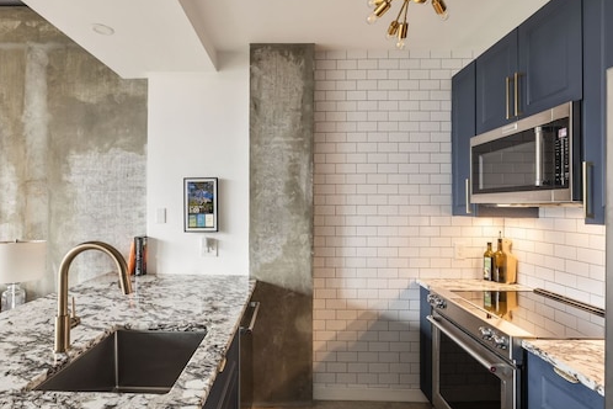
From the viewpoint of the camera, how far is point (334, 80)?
2740 mm

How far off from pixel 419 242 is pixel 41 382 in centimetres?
237

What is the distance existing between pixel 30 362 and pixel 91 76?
7.54 feet

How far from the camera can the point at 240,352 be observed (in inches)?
68.6

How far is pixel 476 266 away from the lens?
8.98 feet

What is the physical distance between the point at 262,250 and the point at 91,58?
1.96m

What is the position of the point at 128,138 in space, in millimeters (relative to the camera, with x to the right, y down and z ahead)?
(-1348, -495, 2665)

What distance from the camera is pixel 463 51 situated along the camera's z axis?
2.77m

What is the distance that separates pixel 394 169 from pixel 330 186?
19.3 inches

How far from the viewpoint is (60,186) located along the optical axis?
8.75 feet

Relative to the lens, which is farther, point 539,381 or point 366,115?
point 366,115

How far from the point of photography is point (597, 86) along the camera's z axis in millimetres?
1464

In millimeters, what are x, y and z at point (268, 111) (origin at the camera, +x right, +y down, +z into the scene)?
(-271, -653, 2557)

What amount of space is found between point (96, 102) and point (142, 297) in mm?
1647

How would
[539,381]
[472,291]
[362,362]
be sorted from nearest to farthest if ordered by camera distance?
[539,381]
[472,291]
[362,362]

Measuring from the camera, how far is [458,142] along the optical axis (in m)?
2.61

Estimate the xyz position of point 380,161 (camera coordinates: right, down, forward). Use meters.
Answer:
(0.55, -0.31, 2.75)

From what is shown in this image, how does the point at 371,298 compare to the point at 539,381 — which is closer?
the point at 539,381

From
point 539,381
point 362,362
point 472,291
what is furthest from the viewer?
point 362,362

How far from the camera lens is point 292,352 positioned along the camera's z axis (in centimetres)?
256

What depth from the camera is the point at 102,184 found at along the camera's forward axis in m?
2.67

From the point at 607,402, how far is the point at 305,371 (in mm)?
1980
